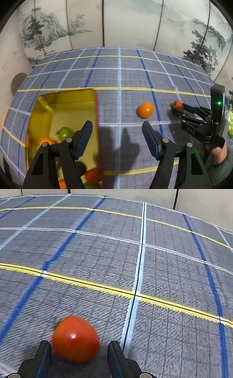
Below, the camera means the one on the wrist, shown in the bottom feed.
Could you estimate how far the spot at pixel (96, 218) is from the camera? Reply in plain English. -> I'd say 29.7 cm.
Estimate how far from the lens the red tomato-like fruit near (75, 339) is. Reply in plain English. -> Close to 10.0 cm.
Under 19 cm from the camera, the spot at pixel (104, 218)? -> no
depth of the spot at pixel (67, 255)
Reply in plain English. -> Its depth is about 20.4 cm.
